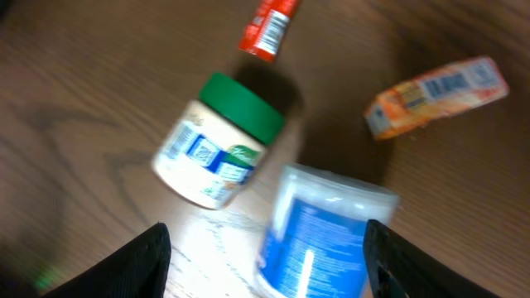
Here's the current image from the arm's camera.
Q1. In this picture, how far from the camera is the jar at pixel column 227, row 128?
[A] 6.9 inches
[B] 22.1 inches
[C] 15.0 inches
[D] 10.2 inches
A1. [A] 6.9 inches

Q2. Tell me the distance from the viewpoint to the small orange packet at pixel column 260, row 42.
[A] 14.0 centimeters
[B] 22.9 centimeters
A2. [B] 22.9 centimeters

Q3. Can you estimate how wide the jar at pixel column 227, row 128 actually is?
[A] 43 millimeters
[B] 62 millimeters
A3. [B] 62 millimeters

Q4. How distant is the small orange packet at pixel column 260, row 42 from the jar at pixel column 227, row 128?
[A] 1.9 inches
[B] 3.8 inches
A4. [B] 3.8 inches

